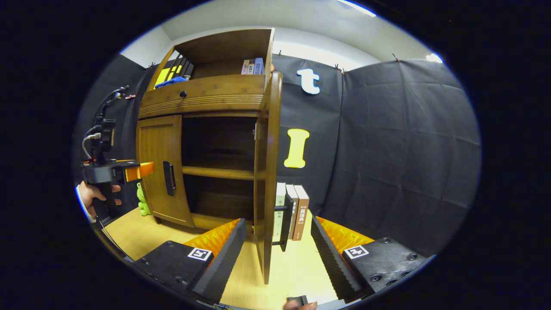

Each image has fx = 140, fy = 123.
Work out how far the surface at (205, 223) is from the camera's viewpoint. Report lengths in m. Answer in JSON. {"result_m": 0.463}
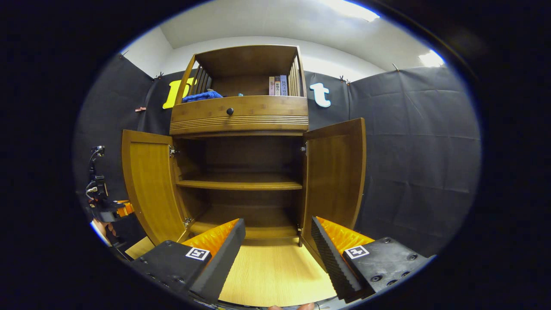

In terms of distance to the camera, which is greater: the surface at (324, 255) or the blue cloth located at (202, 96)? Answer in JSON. {"result": "blue cloth located at (202, 96)"}
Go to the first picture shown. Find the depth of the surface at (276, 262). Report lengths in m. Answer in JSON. {"result_m": 0.387}
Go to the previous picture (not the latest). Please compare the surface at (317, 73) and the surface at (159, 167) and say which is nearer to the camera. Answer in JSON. {"result": "surface at (159, 167)"}
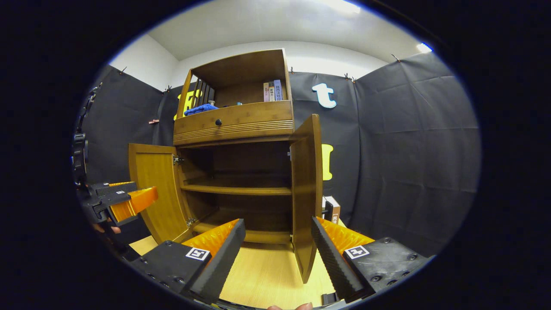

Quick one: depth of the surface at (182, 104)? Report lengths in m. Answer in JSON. {"result_m": 0.559}
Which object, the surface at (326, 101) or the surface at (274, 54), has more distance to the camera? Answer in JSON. {"result": "surface at (326, 101)"}
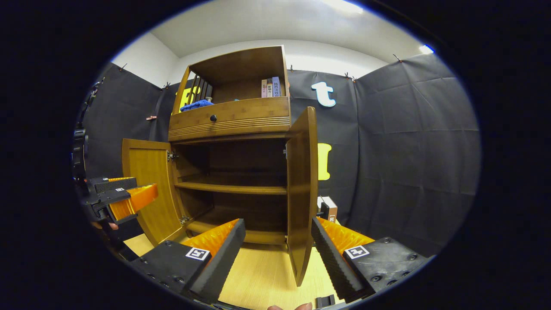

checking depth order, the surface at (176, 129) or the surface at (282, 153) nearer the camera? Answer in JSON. {"result": "surface at (176, 129)"}
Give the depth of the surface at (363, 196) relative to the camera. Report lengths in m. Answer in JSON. {"result_m": 0.919}
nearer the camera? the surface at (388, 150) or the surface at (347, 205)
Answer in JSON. {"result": "surface at (388, 150)"}
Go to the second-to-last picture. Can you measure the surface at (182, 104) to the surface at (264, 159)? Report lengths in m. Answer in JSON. {"result_m": 0.634}
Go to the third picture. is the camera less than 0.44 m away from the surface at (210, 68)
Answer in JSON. {"result": false}
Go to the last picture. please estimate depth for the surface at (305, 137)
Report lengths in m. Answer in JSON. {"result_m": 0.201}
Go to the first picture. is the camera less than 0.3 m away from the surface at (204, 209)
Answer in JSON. {"result": false}
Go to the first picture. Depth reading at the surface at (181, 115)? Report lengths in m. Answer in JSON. {"result_m": 0.367}
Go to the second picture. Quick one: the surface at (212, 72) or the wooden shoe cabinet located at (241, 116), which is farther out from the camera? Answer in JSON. {"result": "surface at (212, 72)"}
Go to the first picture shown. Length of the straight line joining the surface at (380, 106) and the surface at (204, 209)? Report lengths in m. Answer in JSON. {"result_m": 1.287}
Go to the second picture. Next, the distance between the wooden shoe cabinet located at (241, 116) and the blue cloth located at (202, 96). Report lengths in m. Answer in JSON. {"result_m": 0.239}
